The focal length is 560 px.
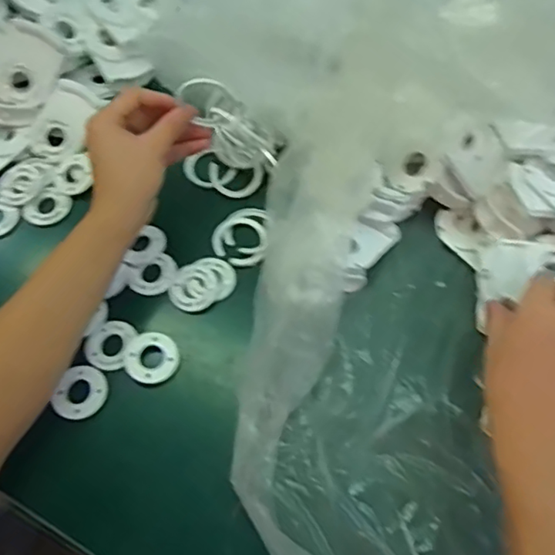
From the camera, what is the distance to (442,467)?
0.443 metres

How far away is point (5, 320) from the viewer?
41.5cm

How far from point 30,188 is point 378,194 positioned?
0.345 metres

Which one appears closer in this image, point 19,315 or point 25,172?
point 19,315

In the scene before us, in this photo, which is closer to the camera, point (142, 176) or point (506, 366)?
point (506, 366)

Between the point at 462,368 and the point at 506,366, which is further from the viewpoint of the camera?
the point at 462,368

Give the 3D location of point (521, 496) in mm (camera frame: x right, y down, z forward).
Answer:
(161, 145, 372)

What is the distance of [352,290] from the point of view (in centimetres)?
51.2

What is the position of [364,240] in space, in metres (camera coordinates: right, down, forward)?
(0.081, -0.035, 0.518)

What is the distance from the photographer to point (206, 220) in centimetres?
56.1

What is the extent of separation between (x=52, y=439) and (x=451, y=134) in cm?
44.5

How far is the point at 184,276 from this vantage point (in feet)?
1.711

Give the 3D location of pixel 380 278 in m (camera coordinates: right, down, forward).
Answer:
(0.095, 0.001, 0.520)

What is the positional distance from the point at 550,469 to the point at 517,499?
3.0 centimetres

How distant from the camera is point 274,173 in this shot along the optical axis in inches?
19.94

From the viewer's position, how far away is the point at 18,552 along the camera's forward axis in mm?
1051

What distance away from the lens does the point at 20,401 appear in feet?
1.375

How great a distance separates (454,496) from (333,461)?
0.097 meters

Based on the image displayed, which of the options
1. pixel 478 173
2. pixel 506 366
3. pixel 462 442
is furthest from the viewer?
pixel 478 173

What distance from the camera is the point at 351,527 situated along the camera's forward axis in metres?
0.411

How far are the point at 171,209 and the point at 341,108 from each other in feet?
0.656

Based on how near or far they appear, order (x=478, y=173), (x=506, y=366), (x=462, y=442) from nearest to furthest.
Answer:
(x=506, y=366) → (x=462, y=442) → (x=478, y=173)

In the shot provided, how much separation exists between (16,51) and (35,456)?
409mm
